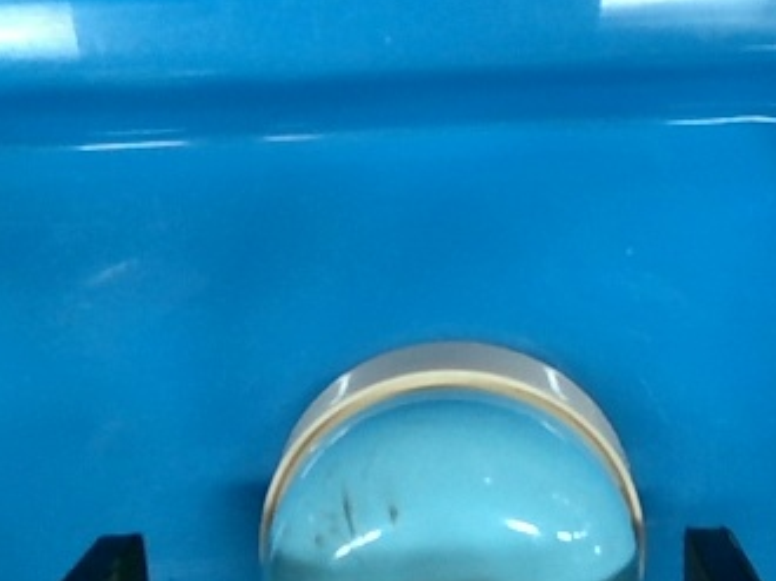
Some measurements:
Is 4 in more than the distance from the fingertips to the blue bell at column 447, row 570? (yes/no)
yes
